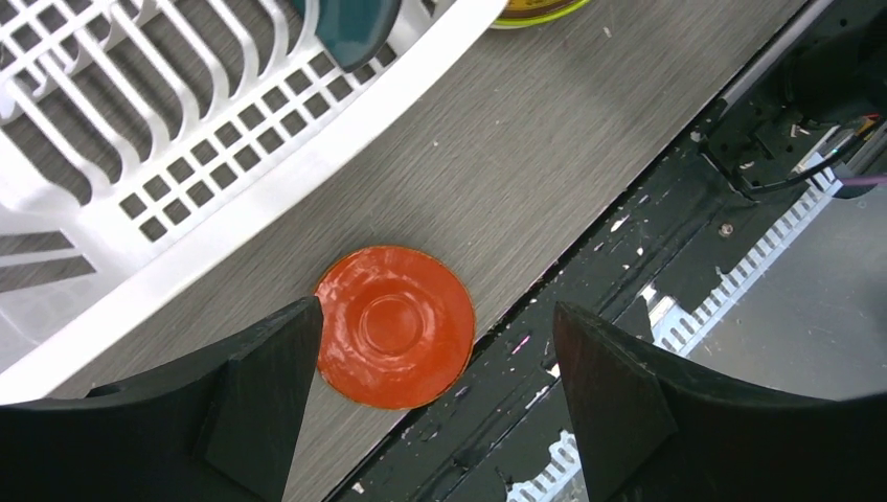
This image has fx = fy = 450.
Query: how far ahead along the gripper direction is the dish rack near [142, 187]
Answer in m.
Result: 0.147
Query: What lateral offset do the fingertips have to make up to be aligned with the red-orange dish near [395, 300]? Answer in m. Use signs: + is right.
Result: -0.030
Query: Sideways adjustment for the dish rack? Answer in m. Use signs: + is right.
Result: -0.199
